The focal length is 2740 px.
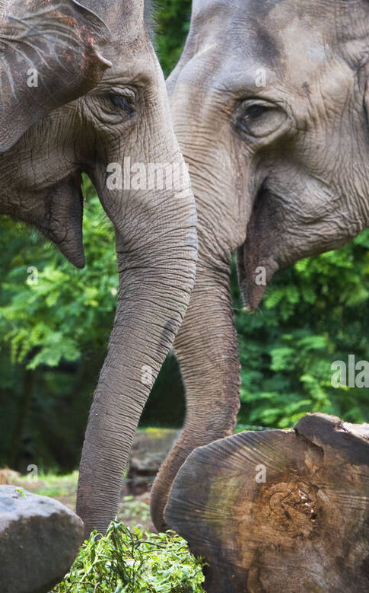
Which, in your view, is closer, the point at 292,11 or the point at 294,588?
the point at 294,588

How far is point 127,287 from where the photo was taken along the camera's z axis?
10861mm

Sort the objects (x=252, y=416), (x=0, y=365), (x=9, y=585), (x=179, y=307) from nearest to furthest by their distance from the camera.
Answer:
(x=9, y=585), (x=179, y=307), (x=252, y=416), (x=0, y=365)

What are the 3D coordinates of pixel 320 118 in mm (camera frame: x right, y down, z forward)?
(653, -854, 13131)

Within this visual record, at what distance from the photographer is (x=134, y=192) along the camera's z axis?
10.8m

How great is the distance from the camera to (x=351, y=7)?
13.4m

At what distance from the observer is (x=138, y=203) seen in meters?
10.8

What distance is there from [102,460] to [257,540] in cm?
155

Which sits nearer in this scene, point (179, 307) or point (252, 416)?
point (179, 307)

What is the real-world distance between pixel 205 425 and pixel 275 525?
10.4 feet

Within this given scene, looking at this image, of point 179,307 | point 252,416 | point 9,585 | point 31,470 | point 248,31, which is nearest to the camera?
point 9,585

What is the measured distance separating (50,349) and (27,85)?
41.0ft

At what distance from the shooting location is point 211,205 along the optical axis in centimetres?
1258

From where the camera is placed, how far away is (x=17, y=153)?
10683 millimetres

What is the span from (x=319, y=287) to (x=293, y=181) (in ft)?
30.6

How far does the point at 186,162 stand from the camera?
12.6 metres

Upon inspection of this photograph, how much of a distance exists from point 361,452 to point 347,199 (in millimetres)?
5095

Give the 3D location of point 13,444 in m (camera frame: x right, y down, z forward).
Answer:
(-1.84, 1.59, 29.56)

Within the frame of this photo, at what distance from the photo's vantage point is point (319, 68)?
1315 cm

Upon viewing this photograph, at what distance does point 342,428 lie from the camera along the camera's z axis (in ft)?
27.4

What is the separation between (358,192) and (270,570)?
15.9 ft

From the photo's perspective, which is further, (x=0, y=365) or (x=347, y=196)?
(x=0, y=365)

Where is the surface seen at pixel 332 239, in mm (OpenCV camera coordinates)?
(724, -280, 13454)
